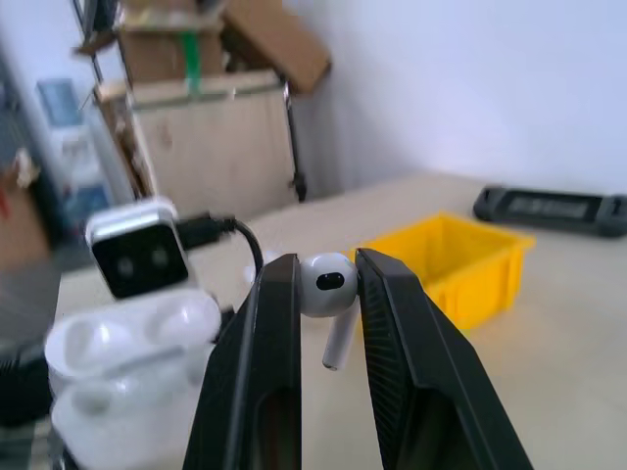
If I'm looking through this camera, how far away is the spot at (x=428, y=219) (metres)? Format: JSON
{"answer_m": 0.473}
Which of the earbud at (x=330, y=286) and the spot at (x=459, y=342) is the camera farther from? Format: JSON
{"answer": "earbud at (x=330, y=286)"}
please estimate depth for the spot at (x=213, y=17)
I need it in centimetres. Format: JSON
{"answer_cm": 94.2}
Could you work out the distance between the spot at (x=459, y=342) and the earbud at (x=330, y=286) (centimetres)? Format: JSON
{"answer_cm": 3.7}
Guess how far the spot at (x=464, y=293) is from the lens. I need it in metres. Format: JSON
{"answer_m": 0.352}
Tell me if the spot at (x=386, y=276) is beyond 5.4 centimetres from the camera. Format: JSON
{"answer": true}
